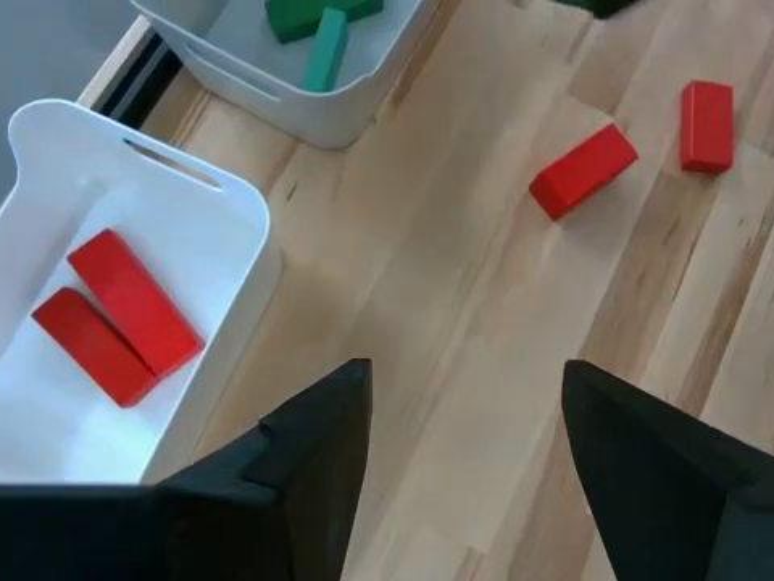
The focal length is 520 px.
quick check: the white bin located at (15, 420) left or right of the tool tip left
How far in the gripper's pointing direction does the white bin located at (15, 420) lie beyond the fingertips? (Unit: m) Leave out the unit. 0.156
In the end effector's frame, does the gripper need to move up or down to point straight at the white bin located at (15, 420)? down
